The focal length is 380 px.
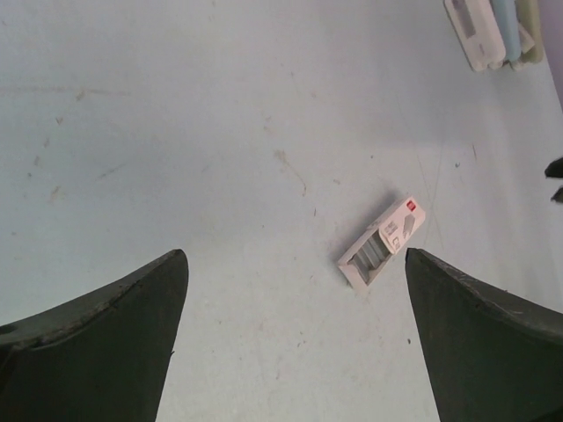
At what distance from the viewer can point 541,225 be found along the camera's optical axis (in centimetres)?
50.3

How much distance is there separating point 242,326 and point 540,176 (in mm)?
511

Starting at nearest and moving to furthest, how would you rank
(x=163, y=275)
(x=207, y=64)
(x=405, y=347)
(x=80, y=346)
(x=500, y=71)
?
(x=80, y=346)
(x=163, y=275)
(x=207, y=64)
(x=405, y=347)
(x=500, y=71)

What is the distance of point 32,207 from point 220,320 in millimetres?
123

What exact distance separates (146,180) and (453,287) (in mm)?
192

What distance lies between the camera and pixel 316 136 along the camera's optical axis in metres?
0.32

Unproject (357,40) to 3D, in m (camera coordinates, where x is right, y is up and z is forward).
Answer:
(0.076, 0.169, 0.371)

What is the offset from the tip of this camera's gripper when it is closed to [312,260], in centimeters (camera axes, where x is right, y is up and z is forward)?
(1.8, -2.0, 14.1)

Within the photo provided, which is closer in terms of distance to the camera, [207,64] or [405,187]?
[207,64]

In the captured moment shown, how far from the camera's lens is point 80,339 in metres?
0.08

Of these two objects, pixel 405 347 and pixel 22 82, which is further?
pixel 405 347

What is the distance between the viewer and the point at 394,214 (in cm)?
32.1

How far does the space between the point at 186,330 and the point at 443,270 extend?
6.63 inches

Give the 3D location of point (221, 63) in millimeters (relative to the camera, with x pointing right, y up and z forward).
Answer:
(-44, 109, 282)

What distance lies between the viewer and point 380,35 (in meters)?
0.39

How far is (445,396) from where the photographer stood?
0.11 metres

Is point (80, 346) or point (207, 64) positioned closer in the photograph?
point (80, 346)

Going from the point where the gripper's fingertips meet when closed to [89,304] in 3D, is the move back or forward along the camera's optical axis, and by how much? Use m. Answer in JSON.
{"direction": "back", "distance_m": 0.056}

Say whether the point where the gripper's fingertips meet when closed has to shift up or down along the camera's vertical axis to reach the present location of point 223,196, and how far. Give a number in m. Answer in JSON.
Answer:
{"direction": "up", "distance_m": 0.028}

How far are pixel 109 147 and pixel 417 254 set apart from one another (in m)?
0.19

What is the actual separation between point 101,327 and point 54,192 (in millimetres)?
152

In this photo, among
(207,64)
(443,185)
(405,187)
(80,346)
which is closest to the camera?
(80,346)

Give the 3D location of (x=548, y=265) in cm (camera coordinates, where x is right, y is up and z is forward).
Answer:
(36.2, -7.3, 49.1)

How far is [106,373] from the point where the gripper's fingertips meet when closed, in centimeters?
7.9

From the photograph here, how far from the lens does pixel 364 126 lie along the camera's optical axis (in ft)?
1.15

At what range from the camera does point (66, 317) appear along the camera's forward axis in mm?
85

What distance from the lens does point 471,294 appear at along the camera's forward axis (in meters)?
0.09
